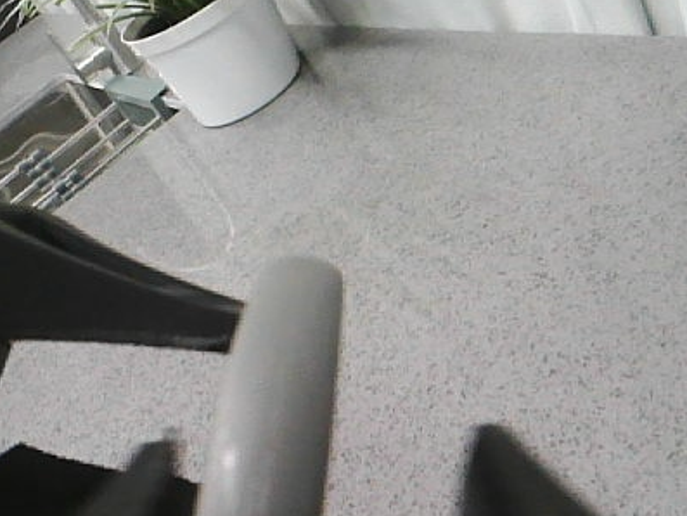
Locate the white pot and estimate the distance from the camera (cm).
x=215, y=42, 93 cm
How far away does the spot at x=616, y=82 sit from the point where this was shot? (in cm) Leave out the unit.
68
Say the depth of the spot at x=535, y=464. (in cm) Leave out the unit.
10
